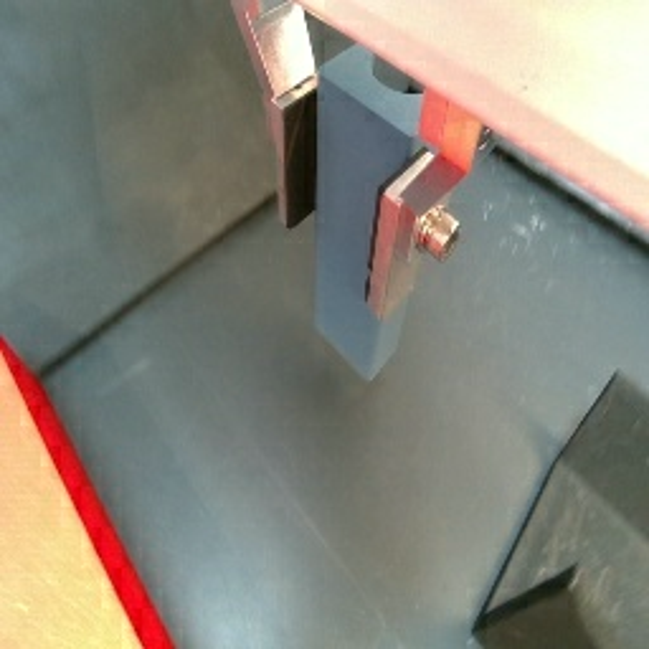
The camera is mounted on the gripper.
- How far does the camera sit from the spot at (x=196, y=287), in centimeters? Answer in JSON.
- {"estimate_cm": 24.1}
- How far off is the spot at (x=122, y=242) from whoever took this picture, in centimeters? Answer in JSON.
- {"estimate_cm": 22.2}
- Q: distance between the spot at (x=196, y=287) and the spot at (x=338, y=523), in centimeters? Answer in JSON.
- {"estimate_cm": 13.3}
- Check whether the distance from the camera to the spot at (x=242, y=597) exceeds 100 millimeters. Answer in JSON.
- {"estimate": true}
